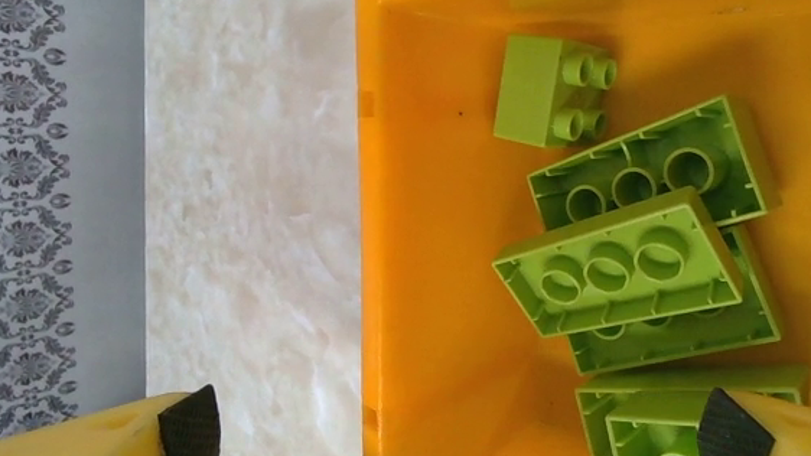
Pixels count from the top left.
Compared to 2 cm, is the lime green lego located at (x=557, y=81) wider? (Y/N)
Y
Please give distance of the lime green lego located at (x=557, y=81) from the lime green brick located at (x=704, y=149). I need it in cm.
That's roughly 4.4 cm.
